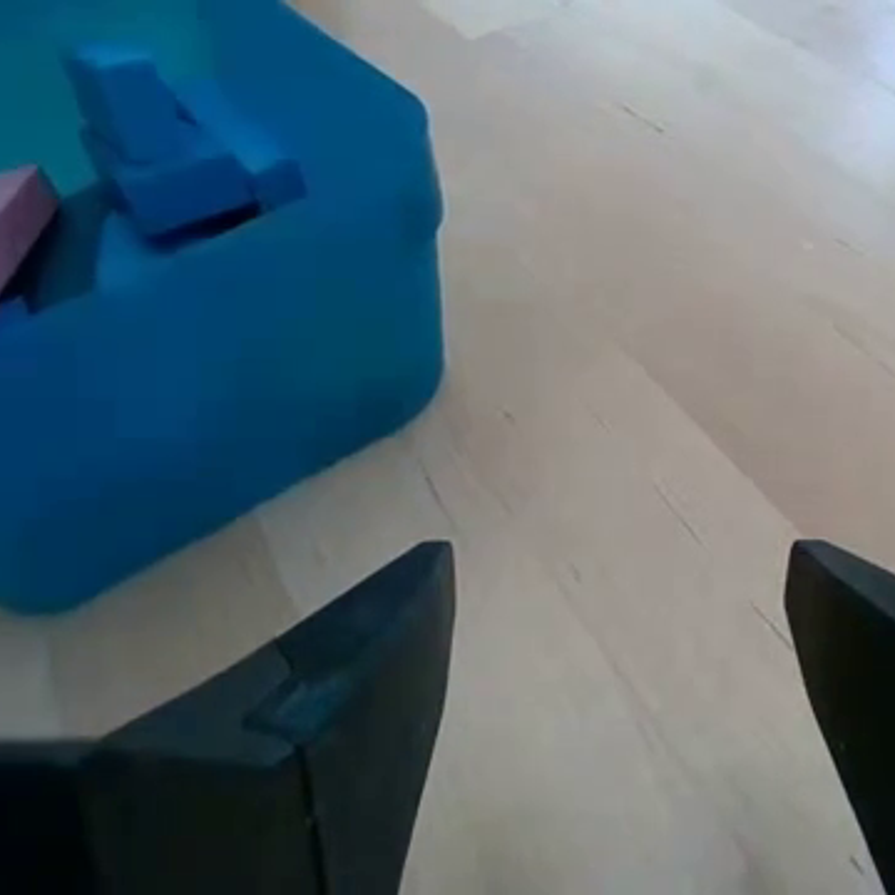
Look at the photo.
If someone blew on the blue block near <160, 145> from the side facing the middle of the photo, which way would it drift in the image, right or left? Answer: left
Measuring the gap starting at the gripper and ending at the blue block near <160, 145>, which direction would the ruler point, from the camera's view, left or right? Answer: left
